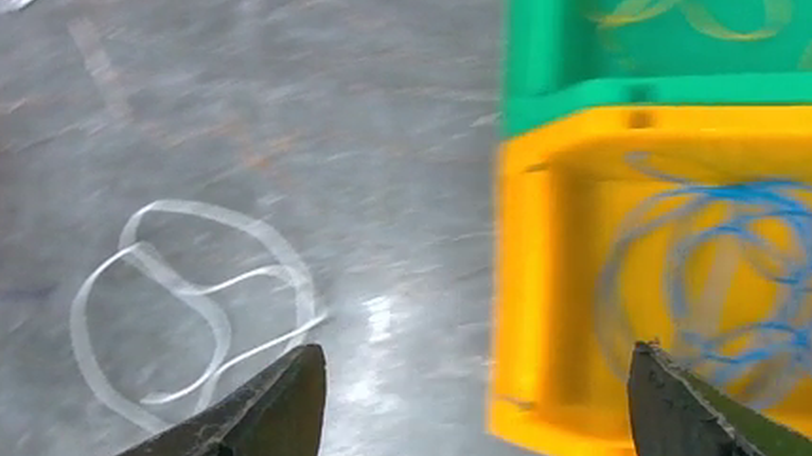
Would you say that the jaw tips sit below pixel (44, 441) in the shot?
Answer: No.
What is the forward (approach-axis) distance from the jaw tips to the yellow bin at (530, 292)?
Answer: About 0.09 metres.
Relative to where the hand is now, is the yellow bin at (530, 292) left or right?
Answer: Right.
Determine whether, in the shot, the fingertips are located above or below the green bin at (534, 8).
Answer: Below.
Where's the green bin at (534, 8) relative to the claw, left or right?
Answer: Right.
